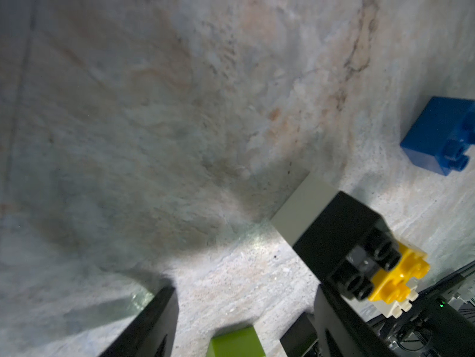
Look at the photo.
1. In this wrist-cam shot, is the blue lego brick near (447, 128) on the left or the right side of the fingers?
Right.
2. how far do I still have to push forward to be even with the blue lego brick near (447, 128)
Roughly is fine.
Approx. 0.05 m.
3. In the wrist-mounted camera's frame, is an up or a down shift needed to point at the blue lego brick near (447, 128)?
Up.
